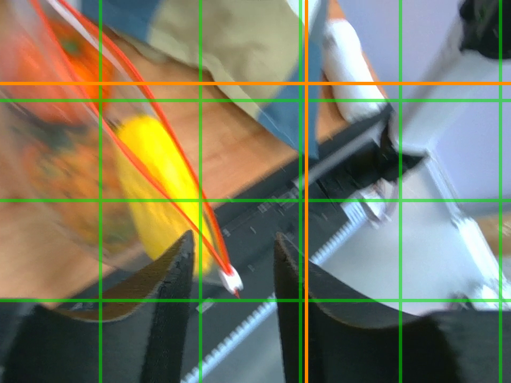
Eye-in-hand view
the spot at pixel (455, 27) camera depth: 38.5 centimeters
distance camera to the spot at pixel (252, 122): 55.8 centimeters
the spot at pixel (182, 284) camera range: 10.9 centimeters
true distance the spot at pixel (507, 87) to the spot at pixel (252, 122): 53.2 centimeters
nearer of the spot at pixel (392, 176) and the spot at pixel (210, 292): the spot at pixel (210, 292)
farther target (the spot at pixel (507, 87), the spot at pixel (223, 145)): the spot at pixel (507, 87)
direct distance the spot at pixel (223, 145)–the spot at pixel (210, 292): 21.1 centimeters
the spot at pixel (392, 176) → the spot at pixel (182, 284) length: 53.3 centimeters
